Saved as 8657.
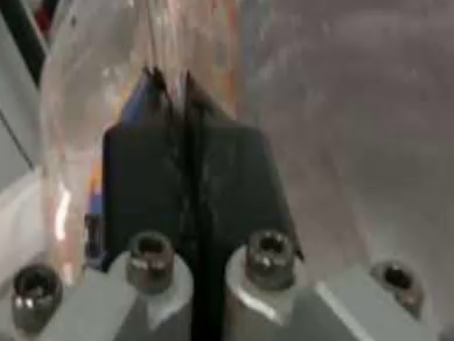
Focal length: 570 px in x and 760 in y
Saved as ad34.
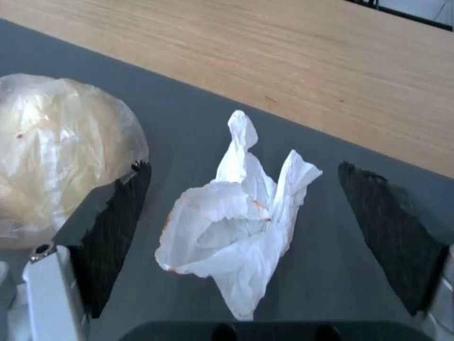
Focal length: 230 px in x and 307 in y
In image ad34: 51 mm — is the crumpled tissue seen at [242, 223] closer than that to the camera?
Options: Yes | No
No
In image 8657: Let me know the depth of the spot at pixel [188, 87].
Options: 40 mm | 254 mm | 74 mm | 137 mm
137 mm
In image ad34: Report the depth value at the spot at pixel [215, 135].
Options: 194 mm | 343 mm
194 mm
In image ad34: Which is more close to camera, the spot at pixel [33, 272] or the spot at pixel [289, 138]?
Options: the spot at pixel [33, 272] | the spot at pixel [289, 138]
the spot at pixel [33, 272]
